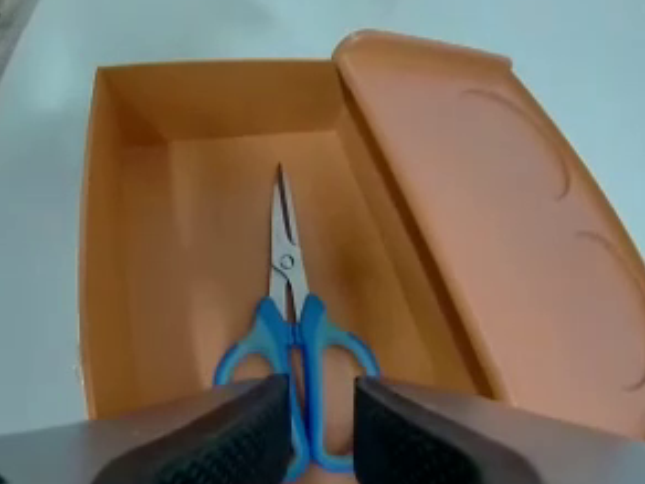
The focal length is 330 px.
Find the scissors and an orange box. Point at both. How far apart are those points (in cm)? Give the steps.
Scissors: at (277, 334), depth ≈ 16.7 cm
Orange box: at (462, 242), depth ≈ 15.2 cm
Difference in the image plane ≈ 10.3 cm
Depth difference = 16.7 − 15.2 = 1.5 cm
Distance = √(difference in the image plane² + depth difference²) = √(10.3² + 1.5²) = 10.4 cm
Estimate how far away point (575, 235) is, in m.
0.17
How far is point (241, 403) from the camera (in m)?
0.08
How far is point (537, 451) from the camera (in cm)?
5.1
